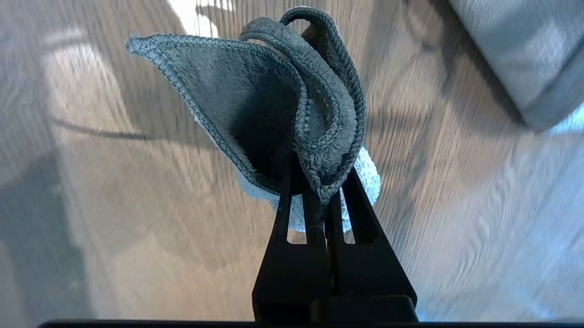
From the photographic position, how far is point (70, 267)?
0.32 meters

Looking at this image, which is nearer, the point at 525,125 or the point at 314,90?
the point at 314,90

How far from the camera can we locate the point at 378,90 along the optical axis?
29.3cm

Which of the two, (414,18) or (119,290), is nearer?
(414,18)

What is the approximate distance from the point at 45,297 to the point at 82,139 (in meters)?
0.20

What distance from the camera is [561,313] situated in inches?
26.33

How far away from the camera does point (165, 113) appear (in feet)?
0.84

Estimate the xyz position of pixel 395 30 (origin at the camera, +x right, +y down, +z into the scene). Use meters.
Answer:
(0.092, -0.124, 0.265)

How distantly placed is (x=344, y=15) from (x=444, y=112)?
0.511 feet

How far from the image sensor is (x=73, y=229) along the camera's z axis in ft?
0.97

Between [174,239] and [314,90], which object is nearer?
[314,90]

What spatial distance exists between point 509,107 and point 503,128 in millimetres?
27

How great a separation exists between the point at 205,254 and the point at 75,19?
0.860 ft

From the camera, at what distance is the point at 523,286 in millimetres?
564

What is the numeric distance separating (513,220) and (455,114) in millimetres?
239

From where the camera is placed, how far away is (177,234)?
33.3 cm

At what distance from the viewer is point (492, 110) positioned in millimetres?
330

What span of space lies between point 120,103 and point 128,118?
0.56 inches

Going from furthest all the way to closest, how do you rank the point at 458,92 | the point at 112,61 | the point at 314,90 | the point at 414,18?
the point at 458,92
the point at 414,18
the point at 112,61
the point at 314,90

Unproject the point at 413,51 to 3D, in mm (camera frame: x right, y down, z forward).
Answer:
(113, -111, 279)

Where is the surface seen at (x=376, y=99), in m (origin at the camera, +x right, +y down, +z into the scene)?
(0.084, -0.070, 0.298)

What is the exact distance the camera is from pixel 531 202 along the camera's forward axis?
43.1cm

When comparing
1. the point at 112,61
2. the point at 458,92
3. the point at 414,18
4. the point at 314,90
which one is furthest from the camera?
the point at 458,92
